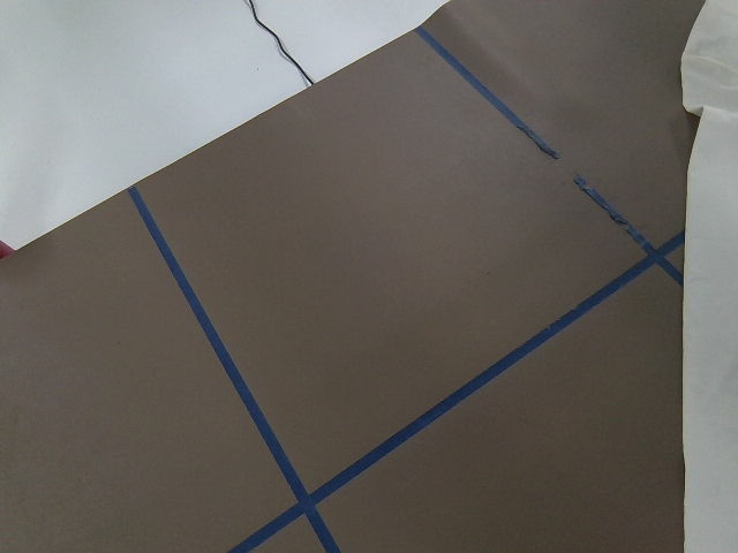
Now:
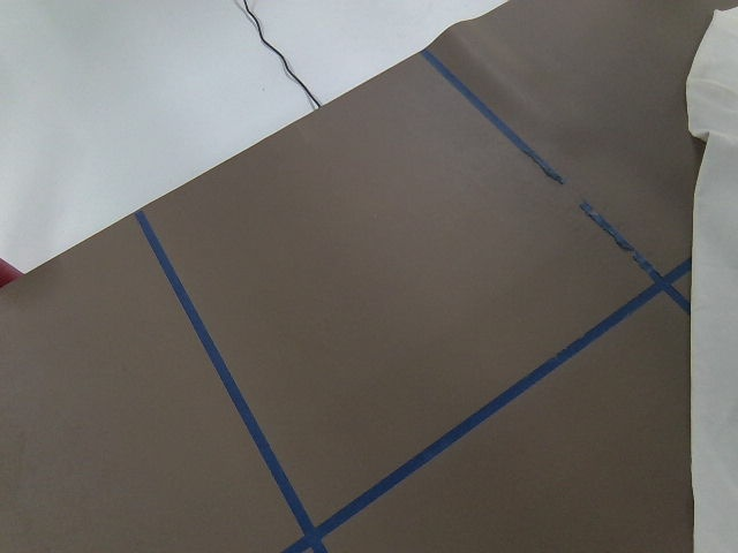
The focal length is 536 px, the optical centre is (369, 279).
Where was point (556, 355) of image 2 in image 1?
[549, 326]
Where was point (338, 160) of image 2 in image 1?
[332, 136]
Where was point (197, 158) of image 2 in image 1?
[191, 136]
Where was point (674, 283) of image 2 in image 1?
[667, 256]
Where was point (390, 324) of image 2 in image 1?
[384, 296]
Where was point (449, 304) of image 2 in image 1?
[443, 277]
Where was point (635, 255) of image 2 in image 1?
[629, 228]
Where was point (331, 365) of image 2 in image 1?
[325, 337]
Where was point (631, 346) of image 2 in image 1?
[624, 317]
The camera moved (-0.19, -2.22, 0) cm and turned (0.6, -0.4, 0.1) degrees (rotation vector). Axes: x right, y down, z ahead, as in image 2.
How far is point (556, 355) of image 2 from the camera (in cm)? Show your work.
In image 1: (549, 326)
Lens distortion: small
With the camera's turn undone = (549, 326) rotated by (-0.6, 0.4, -0.1) degrees = (553, 331)
Disparity in y = 331 - 355 = -24 px
Pixels from centre = 331 - 279 = 52 px
Depth = (focal length * move down - pixels from centre * move ahead) / disparity = (536 * (-2.22) - 52 * 0) / (-24) = (-1189.92 - 0) / (-24) = -1189.92 / (-24) = 49.6 cm
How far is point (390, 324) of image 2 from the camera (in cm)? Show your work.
In image 1: (384, 296)
Lens distortion: small
With the camera's turn undone = (384, 296) rotated by (-0.6, 0.4, -0.1) degrees = (388, 302)
Disparity in y = 302 - 324 = -22 px
Pixels from centre = 302 - 279 = 23 px
Depth = (focal length * move down - pixels from centre * move ahead) / disparity = (536 * (-2.22) - 23 * 0) / (-22) = (-1189.92 - 0) / (-22) = -1189.92 / (-22) = 54.1 cm
